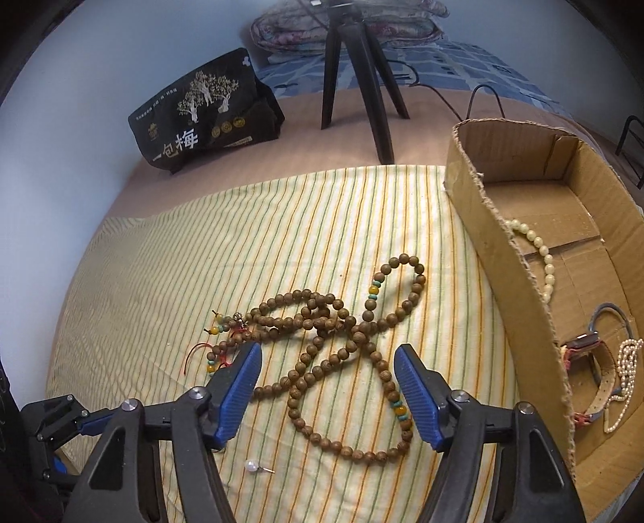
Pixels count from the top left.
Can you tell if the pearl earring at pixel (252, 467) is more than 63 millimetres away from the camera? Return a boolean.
true
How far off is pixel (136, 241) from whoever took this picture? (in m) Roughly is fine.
about 0.27 metres
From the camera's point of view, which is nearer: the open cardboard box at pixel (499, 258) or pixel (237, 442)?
the open cardboard box at pixel (499, 258)
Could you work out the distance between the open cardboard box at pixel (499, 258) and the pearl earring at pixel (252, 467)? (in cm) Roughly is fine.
about 19 centimetres
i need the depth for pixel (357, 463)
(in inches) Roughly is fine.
about 4 inches
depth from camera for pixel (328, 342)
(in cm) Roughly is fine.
about 15 centimetres
